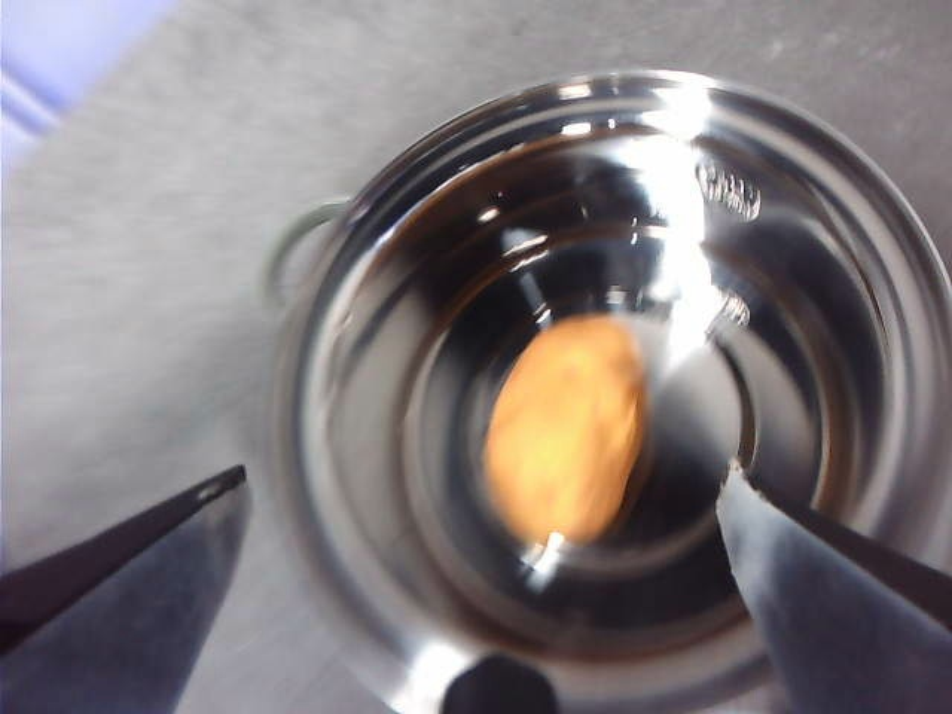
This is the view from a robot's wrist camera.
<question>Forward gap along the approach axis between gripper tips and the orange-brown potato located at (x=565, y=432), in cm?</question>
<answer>11</answer>
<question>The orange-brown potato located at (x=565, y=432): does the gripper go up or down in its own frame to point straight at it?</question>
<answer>down</answer>
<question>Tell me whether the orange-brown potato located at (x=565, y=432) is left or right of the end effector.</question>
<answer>right</answer>
